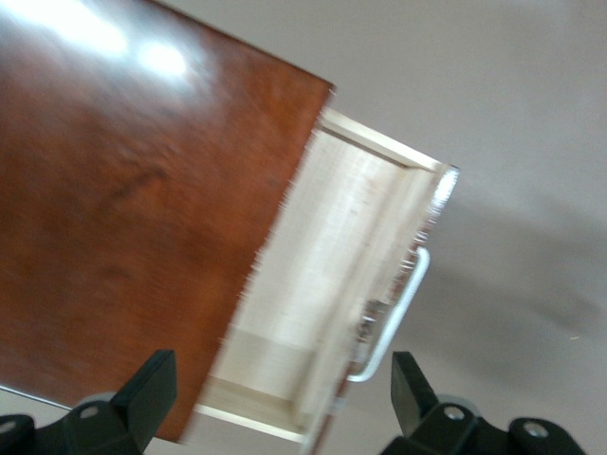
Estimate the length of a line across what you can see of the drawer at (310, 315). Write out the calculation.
True size ≈ 33.1 cm
Endpoints: (257, 429), (392, 140)
Apparent size = sqrt((392 - 257)^2 + (429 - 140)^2) = 319 px
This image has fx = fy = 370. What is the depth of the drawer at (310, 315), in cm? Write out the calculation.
Depth = focal length * true size / apparent size = 370 * 33.1 / 319 = 38.4 cm
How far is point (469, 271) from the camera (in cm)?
54.3
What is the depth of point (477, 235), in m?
0.533
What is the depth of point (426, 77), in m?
0.487
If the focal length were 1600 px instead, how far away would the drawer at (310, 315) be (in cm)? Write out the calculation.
Depth = focal length * true size / apparent size = 1600 * 33.1 / 319 = 166.0 cm
